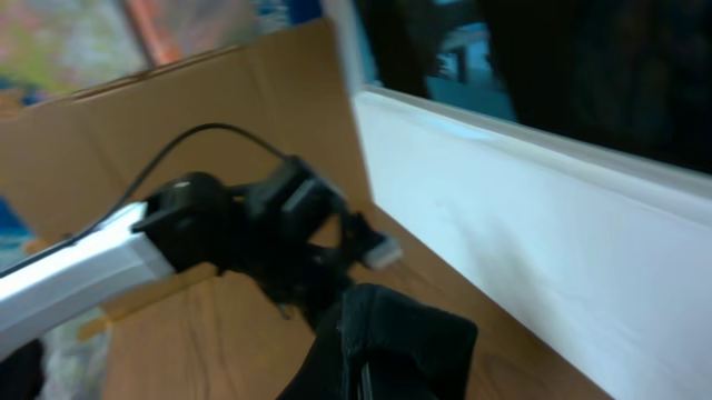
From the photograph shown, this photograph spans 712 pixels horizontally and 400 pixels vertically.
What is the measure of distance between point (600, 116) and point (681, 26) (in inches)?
4.84

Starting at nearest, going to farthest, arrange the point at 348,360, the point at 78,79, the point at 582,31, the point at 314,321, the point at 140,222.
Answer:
the point at 348,360
the point at 140,222
the point at 314,321
the point at 582,31
the point at 78,79

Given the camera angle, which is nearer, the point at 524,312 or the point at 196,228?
the point at 196,228

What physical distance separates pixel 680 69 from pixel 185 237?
502 mm

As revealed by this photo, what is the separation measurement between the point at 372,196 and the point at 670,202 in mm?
816

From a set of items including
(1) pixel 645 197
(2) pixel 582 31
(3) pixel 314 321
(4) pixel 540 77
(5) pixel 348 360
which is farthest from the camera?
(4) pixel 540 77

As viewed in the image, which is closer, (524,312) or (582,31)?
(582,31)

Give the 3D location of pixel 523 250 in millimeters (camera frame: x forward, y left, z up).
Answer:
(608, -289, -89)

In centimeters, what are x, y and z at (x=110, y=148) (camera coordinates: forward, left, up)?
(78.9, 53.3, 11.0)

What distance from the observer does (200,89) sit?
0.815 m

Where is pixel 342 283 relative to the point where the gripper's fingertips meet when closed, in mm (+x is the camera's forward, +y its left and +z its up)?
(281, 11, -54)

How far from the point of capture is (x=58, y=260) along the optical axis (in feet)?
0.919

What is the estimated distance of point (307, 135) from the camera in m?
0.973

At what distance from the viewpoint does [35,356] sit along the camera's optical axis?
354mm

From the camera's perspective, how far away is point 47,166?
2.481 ft

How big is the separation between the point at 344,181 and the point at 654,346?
78.5 centimetres

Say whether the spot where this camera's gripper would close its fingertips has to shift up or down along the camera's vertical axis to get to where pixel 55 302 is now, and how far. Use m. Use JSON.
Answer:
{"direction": "down", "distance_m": 0.047}

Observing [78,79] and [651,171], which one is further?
[78,79]

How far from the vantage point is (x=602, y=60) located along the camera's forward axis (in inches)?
16.77

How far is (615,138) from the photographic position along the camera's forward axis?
0.449 m

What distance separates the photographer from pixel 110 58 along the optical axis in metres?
0.773

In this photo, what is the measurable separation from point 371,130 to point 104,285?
0.769 m

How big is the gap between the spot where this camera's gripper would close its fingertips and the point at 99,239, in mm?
278

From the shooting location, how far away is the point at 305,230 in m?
0.335

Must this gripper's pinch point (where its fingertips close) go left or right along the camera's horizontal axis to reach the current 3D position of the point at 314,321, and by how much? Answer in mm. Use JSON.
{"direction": "left", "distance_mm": 39}

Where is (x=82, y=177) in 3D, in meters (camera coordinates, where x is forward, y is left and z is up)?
(0.790, 0.596, 0.046)

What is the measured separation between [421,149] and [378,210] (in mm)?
391
